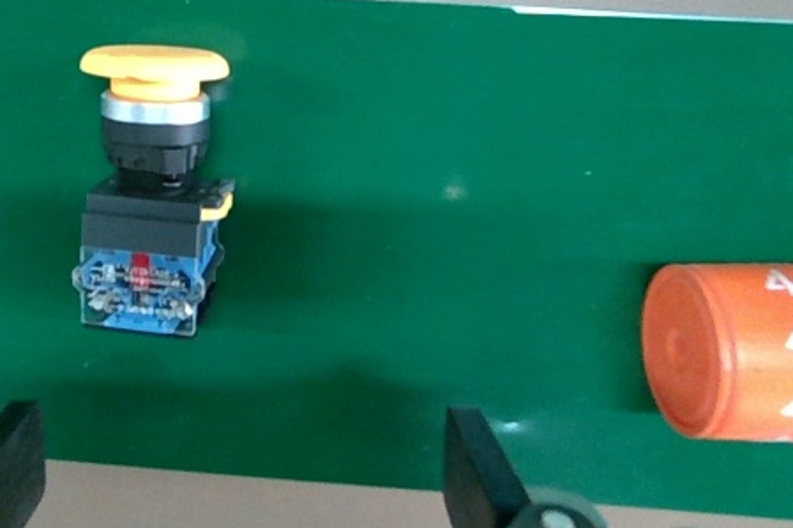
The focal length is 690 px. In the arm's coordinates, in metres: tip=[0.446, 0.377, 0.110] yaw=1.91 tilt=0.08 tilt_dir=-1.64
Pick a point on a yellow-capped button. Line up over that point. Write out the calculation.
Yellow-capped button: pixel (151, 198)
Going straight down, the gripper lands at: (270, 355)
Error right in the picture: about -0.028 m
Error up in the picture: about 0.052 m
Picture right, in the arm's axes = (cos(yaw), sin(yaw)) = (cos(1.91), sin(1.91)) = (-0.333, 0.943)
Picture up, in the arm's axes = (-sin(yaw), cos(yaw)) = (-0.943, -0.333)
Move = error right * picture right + error up * picture up = -0.028 * (-0.333, 0.943) + 0.052 * (-0.943, -0.333) = (-0.040, -0.044) m
Goal = tip + move = (0.446, 0.377) + (-0.040, -0.044) = (0.406, 0.333) m
Distance to move = sqrt((-0.040)^2 + (-0.044)^2) = 0.059 m
Lined up before the move (within 0.02 m)? 0.059 >= 0.02, so no
